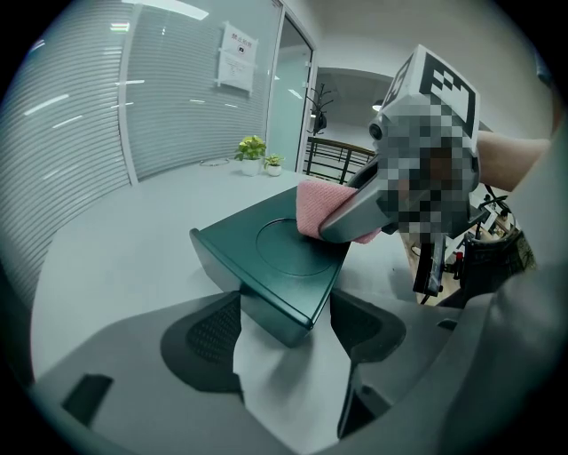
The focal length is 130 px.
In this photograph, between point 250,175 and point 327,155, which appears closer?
point 250,175

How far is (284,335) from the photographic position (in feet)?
0.30

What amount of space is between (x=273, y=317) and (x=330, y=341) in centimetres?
8.4

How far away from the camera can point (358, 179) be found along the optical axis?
0.13 m

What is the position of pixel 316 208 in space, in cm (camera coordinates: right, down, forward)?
(3.0, -1.6, 12.1)

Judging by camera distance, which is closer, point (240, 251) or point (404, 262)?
point (240, 251)

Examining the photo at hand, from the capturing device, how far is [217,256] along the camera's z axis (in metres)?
0.10

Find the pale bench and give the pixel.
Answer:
(115, 267)

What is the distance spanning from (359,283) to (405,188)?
5.95 inches

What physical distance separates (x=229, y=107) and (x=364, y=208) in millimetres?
1042

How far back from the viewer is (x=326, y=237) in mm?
123

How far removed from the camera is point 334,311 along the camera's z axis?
79 mm

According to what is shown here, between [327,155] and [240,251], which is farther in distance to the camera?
[327,155]

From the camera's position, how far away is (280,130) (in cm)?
134.9

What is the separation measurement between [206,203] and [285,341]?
0.33 m

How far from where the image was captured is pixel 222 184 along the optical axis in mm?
418

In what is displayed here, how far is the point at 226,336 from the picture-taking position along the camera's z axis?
0.197 ft

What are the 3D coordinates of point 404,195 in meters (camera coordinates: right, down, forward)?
(0.084, -0.021, 0.074)
